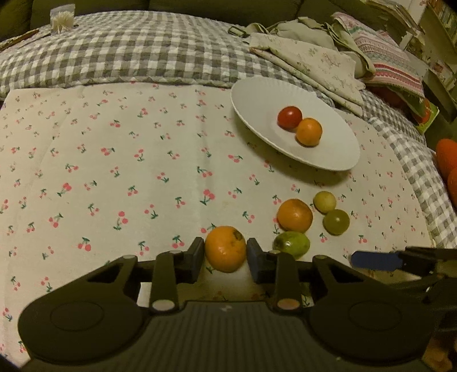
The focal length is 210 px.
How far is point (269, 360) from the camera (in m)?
0.04
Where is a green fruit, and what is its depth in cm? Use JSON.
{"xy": [291, 244], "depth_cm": 17.9}
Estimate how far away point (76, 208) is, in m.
0.17
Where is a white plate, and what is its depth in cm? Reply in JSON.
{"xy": [256, 114], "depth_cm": 29.3}
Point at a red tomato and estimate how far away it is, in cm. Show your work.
Location: (289, 117)
Edges: (280, 110), (298, 125)
Apparent size = sqrt((298 - 280)**2 + (125 - 110)**2) = 23 px
Real size ~ 3.3 cm
Distance from the camera = focal length * real size / apparent size = 210 * 3.3 / 23 = 30.1 cm
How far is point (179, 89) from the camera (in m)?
0.31
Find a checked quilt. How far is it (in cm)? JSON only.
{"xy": [114, 54], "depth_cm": 26.6}
